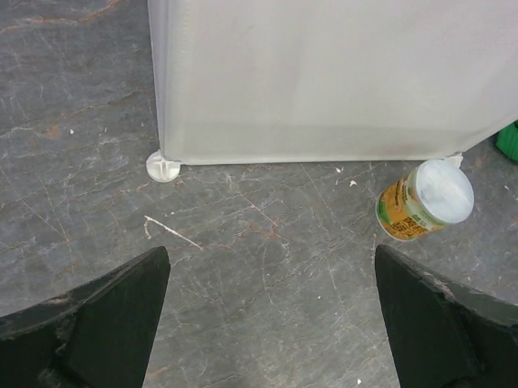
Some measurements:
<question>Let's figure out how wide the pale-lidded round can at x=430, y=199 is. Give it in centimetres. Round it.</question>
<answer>7 centimetres</answer>
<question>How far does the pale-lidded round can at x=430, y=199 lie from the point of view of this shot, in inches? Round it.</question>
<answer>15 inches</answer>
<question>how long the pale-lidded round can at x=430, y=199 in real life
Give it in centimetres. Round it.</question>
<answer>11 centimetres</answer>
